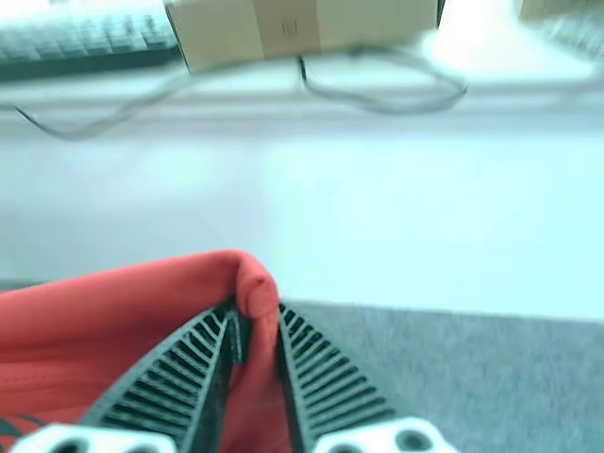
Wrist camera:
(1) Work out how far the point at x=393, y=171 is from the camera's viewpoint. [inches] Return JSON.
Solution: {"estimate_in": 15.6}
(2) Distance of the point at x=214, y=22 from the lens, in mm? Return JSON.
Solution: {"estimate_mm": 256}
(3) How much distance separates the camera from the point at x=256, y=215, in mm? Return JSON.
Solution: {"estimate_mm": 480}
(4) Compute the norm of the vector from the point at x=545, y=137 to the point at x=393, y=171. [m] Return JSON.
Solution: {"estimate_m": 0.122}
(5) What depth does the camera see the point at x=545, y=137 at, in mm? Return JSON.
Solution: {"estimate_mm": 338}
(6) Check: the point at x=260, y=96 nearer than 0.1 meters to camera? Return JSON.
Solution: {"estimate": false}
